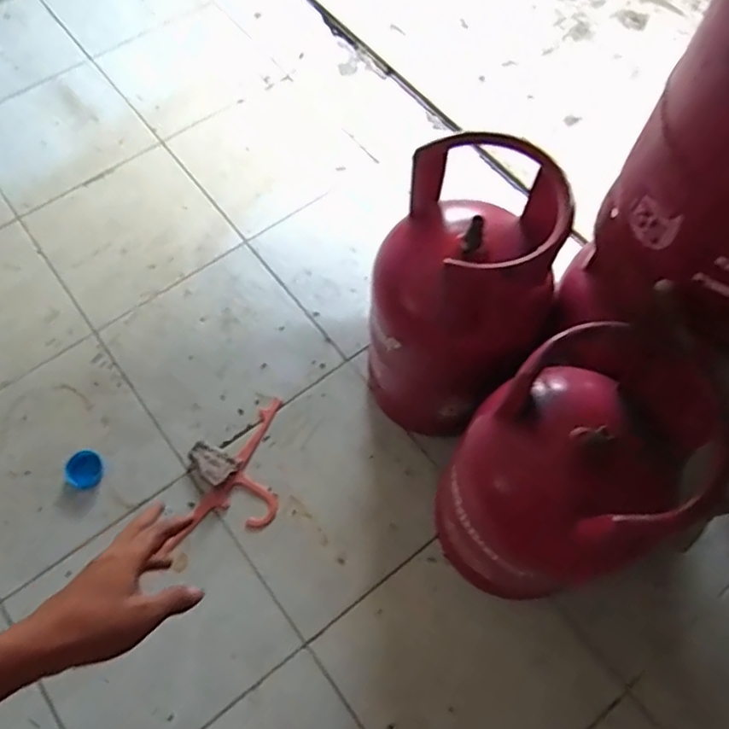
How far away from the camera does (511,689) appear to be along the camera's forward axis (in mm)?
1122

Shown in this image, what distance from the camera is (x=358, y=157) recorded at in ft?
5.384

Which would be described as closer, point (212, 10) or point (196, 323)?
point (196, 323)

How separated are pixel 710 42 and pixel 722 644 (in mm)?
1037

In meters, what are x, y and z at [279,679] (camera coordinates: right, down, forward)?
(-0.152, 0.564, 1.121)

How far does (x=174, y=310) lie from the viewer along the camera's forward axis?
145.5 cm

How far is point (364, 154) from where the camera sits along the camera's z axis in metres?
1.646

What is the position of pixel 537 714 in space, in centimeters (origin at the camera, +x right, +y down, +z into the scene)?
(30.4, 61.5, 110.3)

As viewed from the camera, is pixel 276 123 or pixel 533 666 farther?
pixel 276 123

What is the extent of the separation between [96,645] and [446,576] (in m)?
0.846

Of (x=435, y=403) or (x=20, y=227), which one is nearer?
(x=435, y=403)

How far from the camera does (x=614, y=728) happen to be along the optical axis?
1.079 meters

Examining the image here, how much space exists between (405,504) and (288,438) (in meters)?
0.276

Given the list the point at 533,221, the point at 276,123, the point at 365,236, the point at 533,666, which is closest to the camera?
the point at 533,221

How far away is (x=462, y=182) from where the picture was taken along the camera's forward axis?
1.581 m

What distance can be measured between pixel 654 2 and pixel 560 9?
36.2cm

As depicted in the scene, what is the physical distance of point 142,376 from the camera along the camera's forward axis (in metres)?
1.376

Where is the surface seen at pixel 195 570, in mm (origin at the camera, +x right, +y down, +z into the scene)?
(-321, 392, 1191)

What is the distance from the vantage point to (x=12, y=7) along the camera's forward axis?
187.9 cm

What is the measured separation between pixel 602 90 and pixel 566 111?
5.47 inches

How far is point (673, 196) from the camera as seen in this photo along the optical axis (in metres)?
0.654

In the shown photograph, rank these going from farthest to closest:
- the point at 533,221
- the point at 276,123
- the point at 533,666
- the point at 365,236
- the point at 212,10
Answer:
the point at 212,10 → the point at 276,123 → the point at 365,236 → the point at 533,666 → the point at 533,221

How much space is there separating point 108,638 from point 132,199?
136.1 cm
